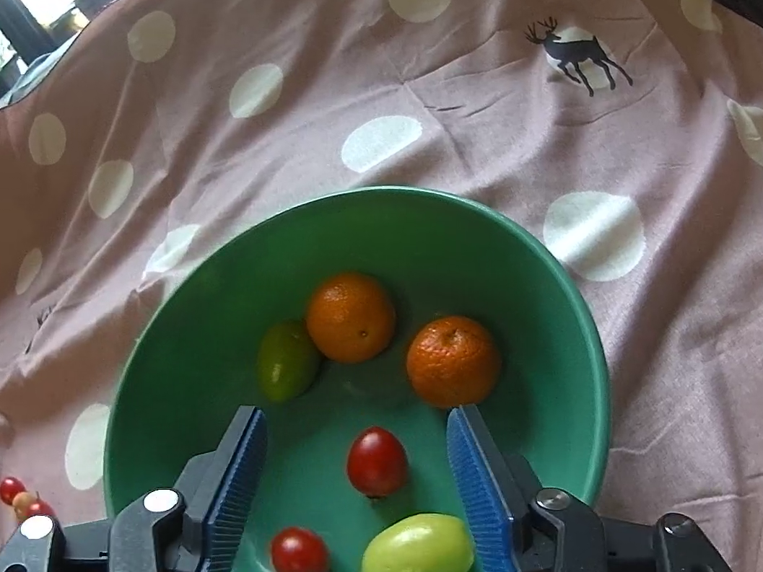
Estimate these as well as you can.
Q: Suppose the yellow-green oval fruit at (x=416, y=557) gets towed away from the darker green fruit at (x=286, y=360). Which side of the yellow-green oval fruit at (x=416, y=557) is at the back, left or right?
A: left
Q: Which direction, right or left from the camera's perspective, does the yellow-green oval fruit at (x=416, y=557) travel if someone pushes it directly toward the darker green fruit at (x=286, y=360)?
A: left
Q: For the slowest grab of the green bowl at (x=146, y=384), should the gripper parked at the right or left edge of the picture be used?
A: right
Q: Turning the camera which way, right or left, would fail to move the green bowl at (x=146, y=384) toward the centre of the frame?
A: right
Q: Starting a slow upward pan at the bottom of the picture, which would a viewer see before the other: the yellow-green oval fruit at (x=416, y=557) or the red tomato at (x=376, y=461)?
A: the yellow-green oval fruit
